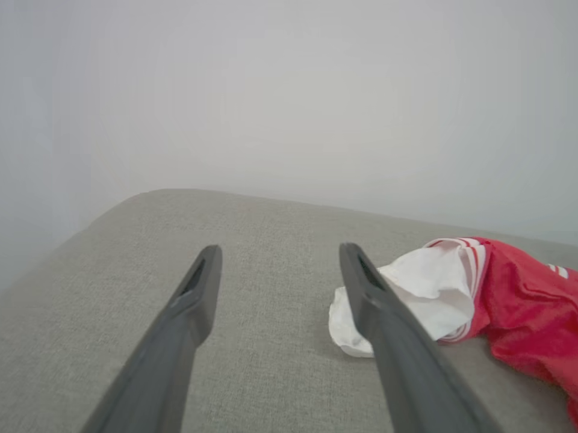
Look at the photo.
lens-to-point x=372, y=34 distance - 493 mm
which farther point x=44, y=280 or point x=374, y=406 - Point x=44, y=280
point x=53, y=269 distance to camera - 317 mm
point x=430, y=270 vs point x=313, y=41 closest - Point x=430, y=270
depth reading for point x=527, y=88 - 528 mm
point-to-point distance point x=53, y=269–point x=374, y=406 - 348 mm
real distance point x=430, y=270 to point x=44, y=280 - 379 mm
